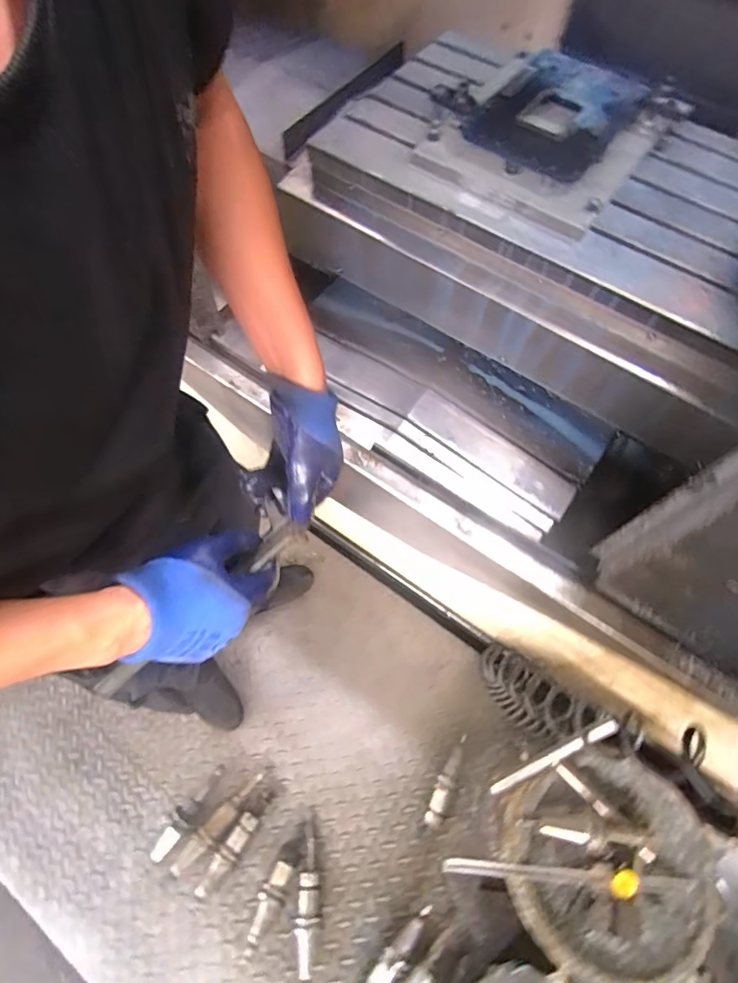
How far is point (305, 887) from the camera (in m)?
0.97
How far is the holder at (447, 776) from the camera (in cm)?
109.4
